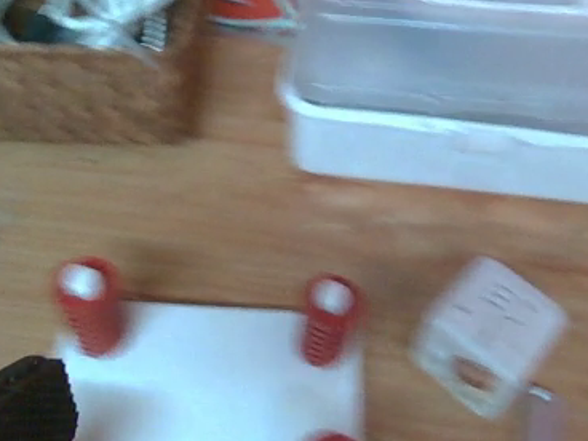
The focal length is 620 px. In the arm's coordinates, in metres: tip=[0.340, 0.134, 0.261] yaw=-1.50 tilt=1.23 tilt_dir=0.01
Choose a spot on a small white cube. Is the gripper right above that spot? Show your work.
Small white cube: at (486, 331)
Going straight down, the gripper lands: below the image
Gap right in the image ~ 0.092 m
Gap up in the image ~ 0.120 m
Image right, in the arm's axes = (cos(yaw), sin(yaw)) = (cos(-1.50), sin(-1.50)) = (0.071, -0.997)
Image up, in the arm's axes = (-sin(yaw), cos(yaw)) = (0.997, 0.071)
Move = gap right * image right + gap up * image up = 0.092 * (0.071, -0.997) + 0.120 * (0.997, 0.071) = (0.126, -0.083) m
Target = tip + move = (0.340, 0.134) + (0.126, -0.083) = (0.466, 0.051) m
Length of the move = sqrt(0.126**2 + (-0.083)**2) = 0.151 m
Lined up (within 0.02 m)? 0.151 >= 0.02, so no
